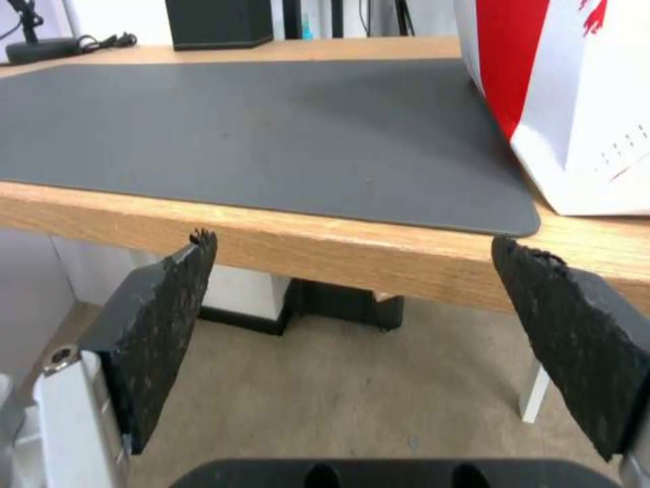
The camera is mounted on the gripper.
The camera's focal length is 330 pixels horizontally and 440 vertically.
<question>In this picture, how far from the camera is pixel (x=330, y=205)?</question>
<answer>about 20.1 cm</answer>
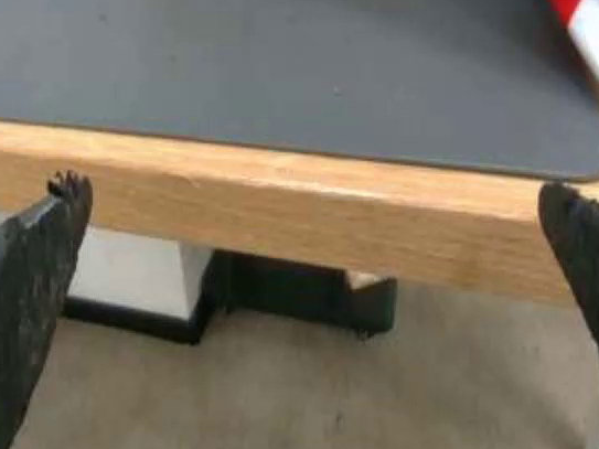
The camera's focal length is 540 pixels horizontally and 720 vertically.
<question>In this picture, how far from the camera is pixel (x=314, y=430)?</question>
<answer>about 106.6 cm</answer>
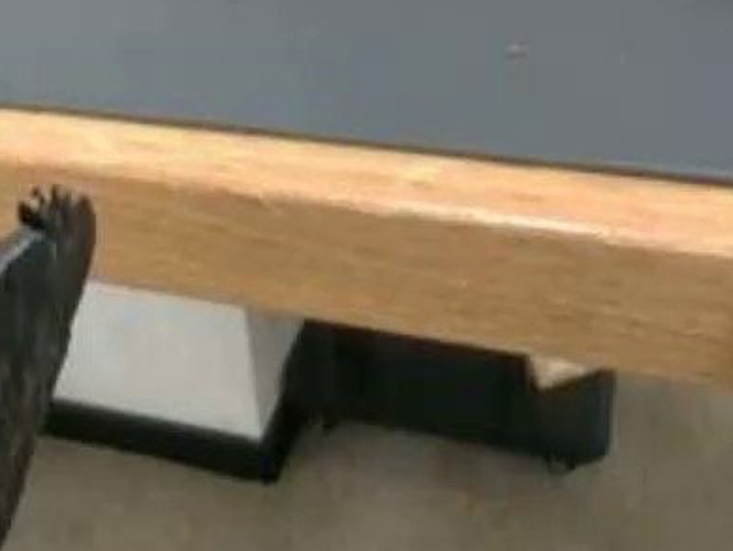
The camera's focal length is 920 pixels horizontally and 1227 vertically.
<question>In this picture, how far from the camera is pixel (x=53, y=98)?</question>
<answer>about 22.1 cm</answer>
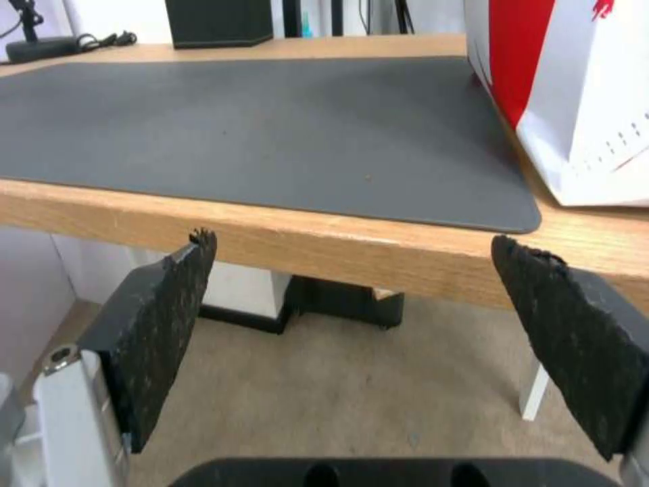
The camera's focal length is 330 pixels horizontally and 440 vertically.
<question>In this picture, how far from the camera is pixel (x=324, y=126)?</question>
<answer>about 29.3 cm</answer>
